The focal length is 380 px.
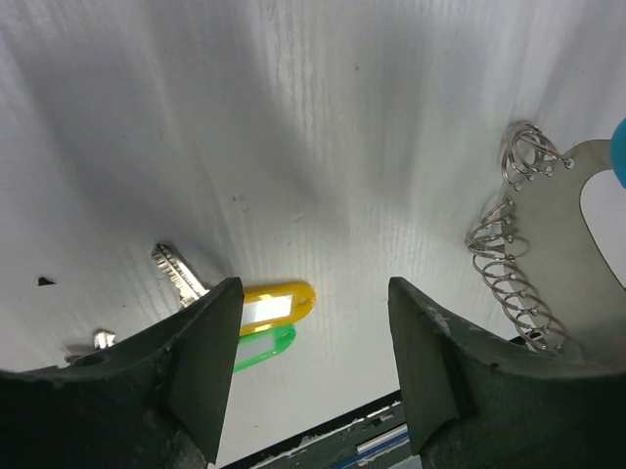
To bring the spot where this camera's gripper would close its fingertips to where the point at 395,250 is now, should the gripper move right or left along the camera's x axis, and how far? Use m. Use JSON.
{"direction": "right", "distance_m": 0.039}

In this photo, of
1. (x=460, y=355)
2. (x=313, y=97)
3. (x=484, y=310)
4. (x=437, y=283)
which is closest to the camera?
(x=460, y=355)

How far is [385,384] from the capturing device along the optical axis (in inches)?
10.39

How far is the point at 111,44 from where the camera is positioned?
0.092m

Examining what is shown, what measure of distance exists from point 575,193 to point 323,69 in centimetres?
10.9

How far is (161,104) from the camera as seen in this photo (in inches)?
4.11

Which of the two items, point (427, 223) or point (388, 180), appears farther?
point (427, 223)

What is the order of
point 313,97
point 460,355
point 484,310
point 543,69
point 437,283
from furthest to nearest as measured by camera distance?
point 484,310 → point 437,283 → point 543,69 → point 313,97 → point 460,355

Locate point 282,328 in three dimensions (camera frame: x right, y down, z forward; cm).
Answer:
(-1.7, 4.4, 17.6)

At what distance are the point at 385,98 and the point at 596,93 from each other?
0.365 ft

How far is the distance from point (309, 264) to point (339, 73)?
3.07 inches

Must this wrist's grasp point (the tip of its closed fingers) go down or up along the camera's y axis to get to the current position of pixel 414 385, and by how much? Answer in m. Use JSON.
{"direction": "down", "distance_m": 0.023}

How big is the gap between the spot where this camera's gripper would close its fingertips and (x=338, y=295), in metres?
0.038

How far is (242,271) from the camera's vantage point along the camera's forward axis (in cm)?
15.1

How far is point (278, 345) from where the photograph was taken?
0.594ft

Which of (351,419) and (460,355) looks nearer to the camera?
(460,355)

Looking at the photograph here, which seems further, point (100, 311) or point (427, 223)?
point (427, 223)

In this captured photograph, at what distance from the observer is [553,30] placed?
0.141 m

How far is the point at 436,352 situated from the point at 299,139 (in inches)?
3.10

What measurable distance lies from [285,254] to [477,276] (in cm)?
12.9

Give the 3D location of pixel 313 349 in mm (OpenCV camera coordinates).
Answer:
(-3, 62, 203)

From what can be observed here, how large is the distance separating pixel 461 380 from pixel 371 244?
0.104 meters

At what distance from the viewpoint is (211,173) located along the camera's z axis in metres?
0.122

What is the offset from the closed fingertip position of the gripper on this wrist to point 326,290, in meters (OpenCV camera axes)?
(0.006, 0.007, 0.029)

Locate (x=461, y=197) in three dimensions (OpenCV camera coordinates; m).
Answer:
(0.066, -0.017, 0.177)

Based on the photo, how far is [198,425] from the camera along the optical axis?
0.308ft

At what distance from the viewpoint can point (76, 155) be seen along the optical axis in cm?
10.4
